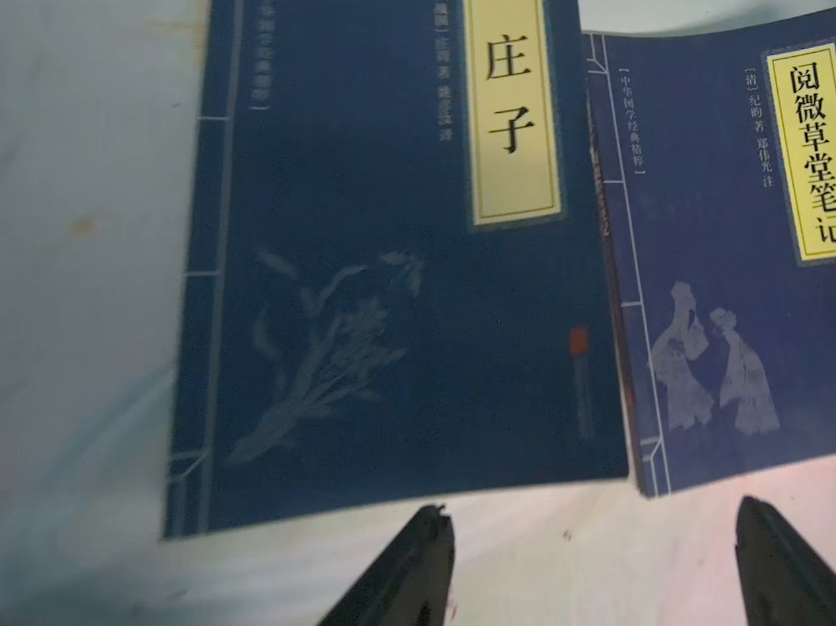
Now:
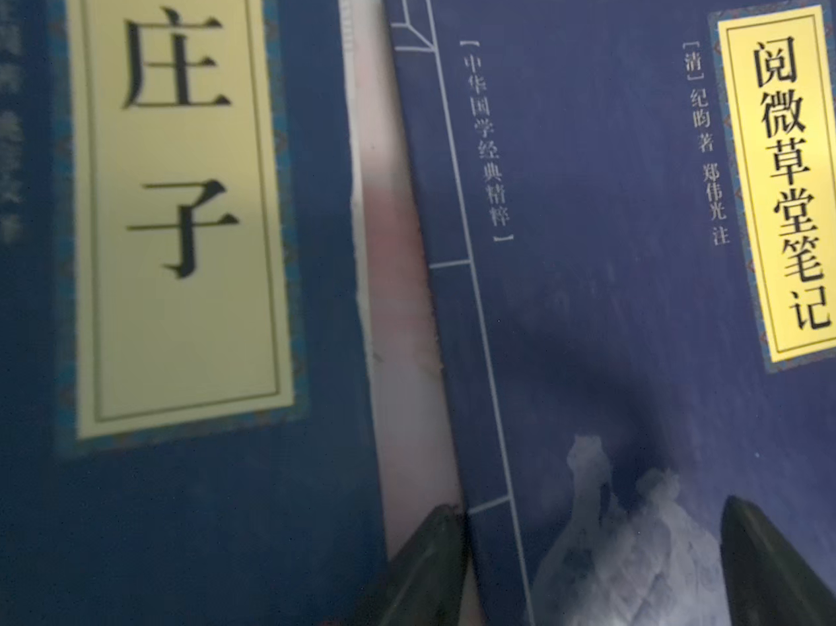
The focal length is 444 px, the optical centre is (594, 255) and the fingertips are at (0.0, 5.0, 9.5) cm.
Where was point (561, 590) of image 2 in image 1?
[666, 357]
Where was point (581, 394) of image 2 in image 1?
[680, 259]
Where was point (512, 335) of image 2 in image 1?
[644, 223]
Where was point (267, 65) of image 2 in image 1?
[546, 53]
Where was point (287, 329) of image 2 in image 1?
[557, 174]
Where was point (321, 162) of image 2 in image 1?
[572, 102]
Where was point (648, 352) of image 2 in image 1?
[719, 240]
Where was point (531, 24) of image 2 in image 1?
[658, 59]
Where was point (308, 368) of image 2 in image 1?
[566, 195]
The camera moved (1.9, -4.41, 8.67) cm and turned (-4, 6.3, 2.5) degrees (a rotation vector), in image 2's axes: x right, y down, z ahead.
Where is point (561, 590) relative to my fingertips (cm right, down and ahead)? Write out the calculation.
Match in image 1: (666, 357)
Lens distortion: small
With the camera's turn undone = (666, 357) rotated by (4, -6.3, -2.5) degrees = (620, 322)
Disparity in y = 322 - 590 = -268 px
Pixels from centre = 322 - 255 = 67 px
Depth = (focal length * move down - pixels from centre * move ahead) / disparity = (444 * (-4.41) - 67 * 8.67) / (-268) = (-1958.04 - 580.89) / (-268) = -2538.93 / (-268) = 9.5 cm
Right of the camera: about -0.7 cm
Down from the camera: about 6.7 cm
From the fingertips = (right, down, depth) - fingertips = (-0.7, 6.7, 9.5) - (0.0, 5.0, 9.5) = (-0.7, 1.7, 0.0) cm
Between the fingers? maybe
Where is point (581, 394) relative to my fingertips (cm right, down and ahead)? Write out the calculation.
Match in image 1: (680, 259)
Lens distortion: small
With the camera's turn undone = (680, 259) rotated by (4, -6.3, -2.5) degrees = (630, 225)
Disparity in y = 225 - 394 = -169 px
Pixels from centre = 225 - 255 = -30 px
Depth = (focal length * move down - pixels from centre * move ahead) / disparity = (444 * (-4.41) - (-30) * 8.67) / (-169) = (-1958.04 - (-260.1)) / (-169) = -1697.94 / (-169) = 10.0 cm
Right of the camera: about -0.3 cm
Down from the camera: about 2.9 cm
From the fingertips = (right, down, depth) - fingertips = (-0.3, 2.9, 10.0) - (0.0, 5.0, 9.5) = (-0.3, -2.1, 0.5) cm
Between the fingers? maybe
